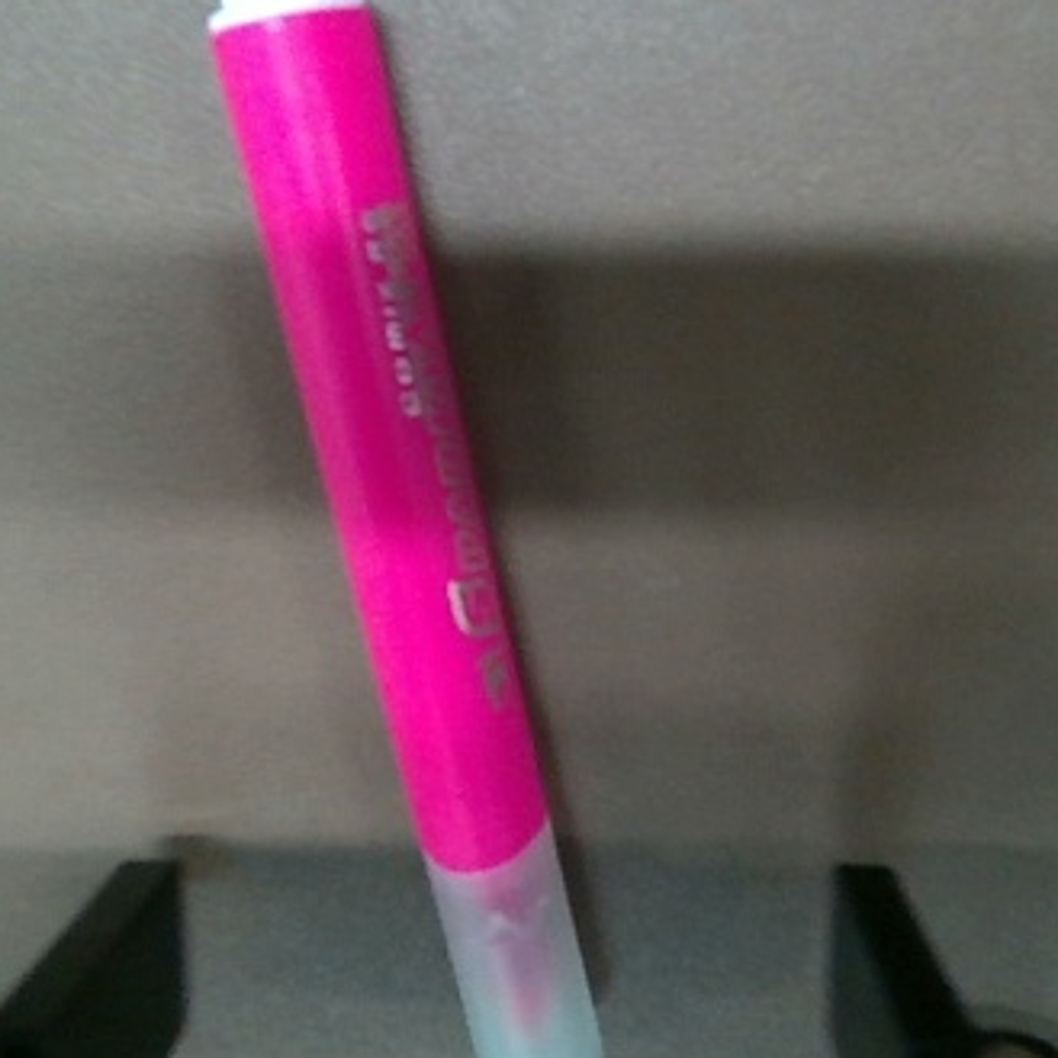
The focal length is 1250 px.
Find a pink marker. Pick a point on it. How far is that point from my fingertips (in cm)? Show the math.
Where the fingertips would meet: pixel (507, 906), depth: about 16.4 cm
Pink marker: pixel (390, 612), depth: about 13.1 cm
Forward = object depth - fingertip depth = 13.1 - 16.4 = -3.3 cm
Right of the fingertips: about -1.0 cm
Down from the fingertips: about -4.4 cm
Distance = sqrt(forward^2 + right^2 + down^2) = sqrt((-3.3)^2 + (-1.0)^2 + (-4.4)^2) = 5.6 cm
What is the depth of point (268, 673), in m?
0.14
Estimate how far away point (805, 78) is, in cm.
12.6
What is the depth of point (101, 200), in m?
0.13
